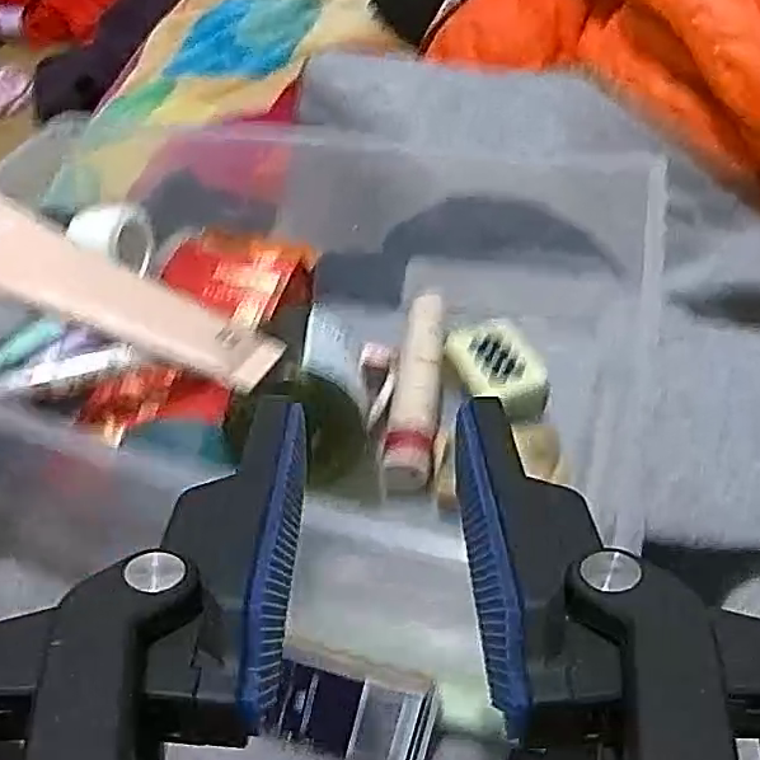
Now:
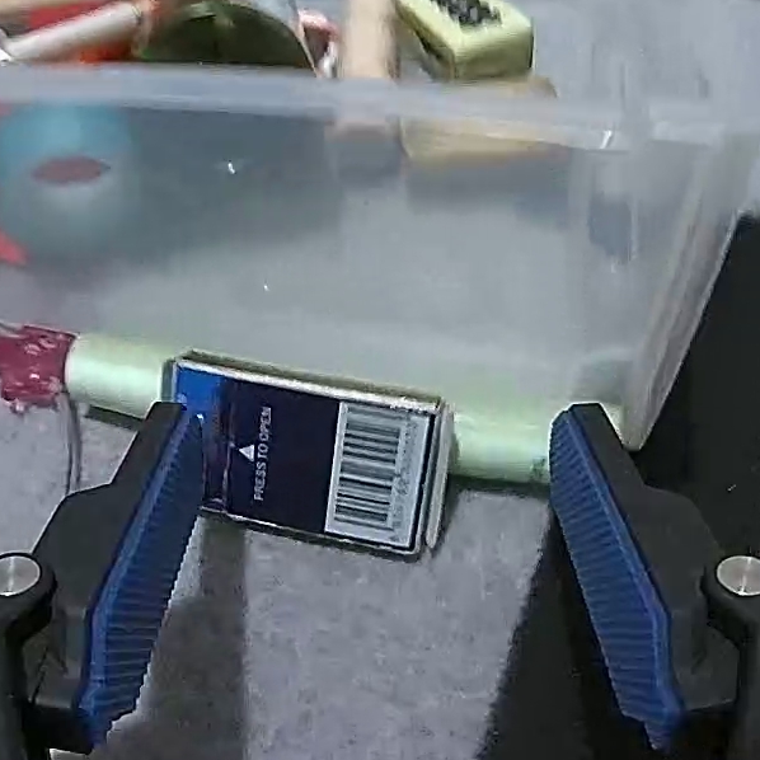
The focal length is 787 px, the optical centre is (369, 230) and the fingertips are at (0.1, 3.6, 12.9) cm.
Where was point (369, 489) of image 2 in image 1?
[378, 737]
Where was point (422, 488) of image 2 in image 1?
[414, 738]
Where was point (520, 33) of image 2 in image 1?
[537, 387]
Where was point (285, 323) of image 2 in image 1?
[335, 618]
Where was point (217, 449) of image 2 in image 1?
[279, 693]
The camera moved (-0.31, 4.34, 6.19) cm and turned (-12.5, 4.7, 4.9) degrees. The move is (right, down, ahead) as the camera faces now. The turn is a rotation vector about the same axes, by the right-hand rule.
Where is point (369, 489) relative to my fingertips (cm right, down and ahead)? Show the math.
Match in image 1: (378, 737)
Lens distortion: too large to triangulate
Depth ≈ 12.7 cm
Right of the camera = (x - centre x) × depth / focal length = (369 - 369) × 12.7 / 787 = 0.0 cm
Down from the camera = (y - centre y) × depth / focal length = (489 - 230) × 12.7 / 787 = 4.2 cm
Offset = (right, down, depth) - fingertips = (0.0, 4.2, 12.7) - (0.1, 3.6, 12.9) = (-0.1, 0.6, -0.2) cm
Would closing now pinch that exact spot? yes
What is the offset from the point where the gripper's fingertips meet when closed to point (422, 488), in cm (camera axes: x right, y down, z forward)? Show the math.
Match in image 1: (414, 738)
Lens distortion: too large to triangulate
Depth ≈ 12.6 cm
Right of the camera ≈ 0.9 cm
Down from the camera ≈ 4.3 cm
Offset = (right, down, depth) - fingertips = (0.9, 4.3, 12.6) - (0.1, 3.6, 12.9) = (0.8, 0.7, -0.3) cm
Would closing now pinch that exact spot? yes
